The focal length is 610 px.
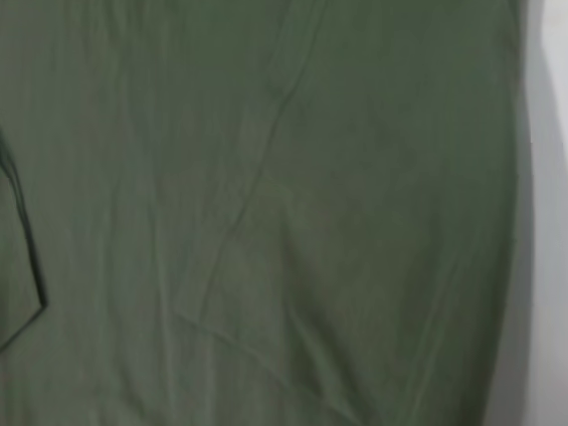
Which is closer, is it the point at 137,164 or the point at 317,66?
the point at 317,66

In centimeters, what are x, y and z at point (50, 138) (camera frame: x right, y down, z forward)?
(-16.4, -5.3, 43.0)

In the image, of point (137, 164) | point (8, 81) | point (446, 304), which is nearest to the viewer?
point (446, 304)

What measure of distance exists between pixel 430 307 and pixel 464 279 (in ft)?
0.054

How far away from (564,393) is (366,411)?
0.234 ft

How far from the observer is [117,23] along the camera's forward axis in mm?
397

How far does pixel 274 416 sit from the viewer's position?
25.9cm

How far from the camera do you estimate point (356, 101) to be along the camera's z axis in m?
0.259

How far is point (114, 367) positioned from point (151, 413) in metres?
0.042

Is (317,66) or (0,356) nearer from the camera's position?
(317,66)

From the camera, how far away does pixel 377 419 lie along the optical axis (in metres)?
0.227

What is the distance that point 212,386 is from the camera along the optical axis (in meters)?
0.286

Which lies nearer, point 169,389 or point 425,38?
point 425,38

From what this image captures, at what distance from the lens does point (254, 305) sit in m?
0.276

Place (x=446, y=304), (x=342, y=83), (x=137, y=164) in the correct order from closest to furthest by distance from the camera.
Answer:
(x=446, y=304), (x=342, y=83), (x=137, y=164)

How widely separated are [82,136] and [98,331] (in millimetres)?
131

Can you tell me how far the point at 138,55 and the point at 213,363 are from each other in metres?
0.197

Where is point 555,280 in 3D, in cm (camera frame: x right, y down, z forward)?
(8.7, 2.2, 19.7)

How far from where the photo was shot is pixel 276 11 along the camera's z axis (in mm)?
302

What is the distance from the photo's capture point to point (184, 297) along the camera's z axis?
0.311 metres

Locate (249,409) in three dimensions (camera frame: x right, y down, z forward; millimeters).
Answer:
(-15, 87, 268)

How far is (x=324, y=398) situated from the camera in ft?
0.797

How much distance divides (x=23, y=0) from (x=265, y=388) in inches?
15.43
